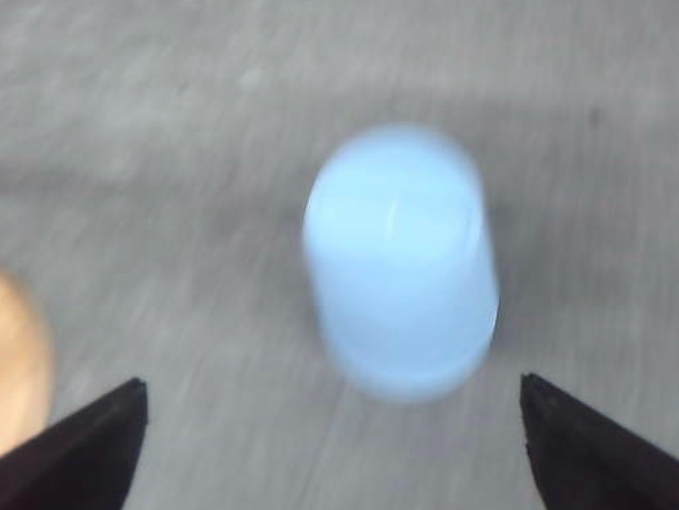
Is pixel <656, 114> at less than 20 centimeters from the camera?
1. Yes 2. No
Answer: 2
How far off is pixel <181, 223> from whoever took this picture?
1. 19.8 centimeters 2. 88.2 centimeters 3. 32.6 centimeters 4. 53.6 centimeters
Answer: 3
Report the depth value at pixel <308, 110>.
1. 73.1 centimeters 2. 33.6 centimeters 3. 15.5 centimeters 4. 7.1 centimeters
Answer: 2
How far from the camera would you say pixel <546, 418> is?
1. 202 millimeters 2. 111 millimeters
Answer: 2
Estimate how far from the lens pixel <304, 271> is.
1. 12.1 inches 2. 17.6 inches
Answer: 1
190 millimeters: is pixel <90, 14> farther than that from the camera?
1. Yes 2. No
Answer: 1
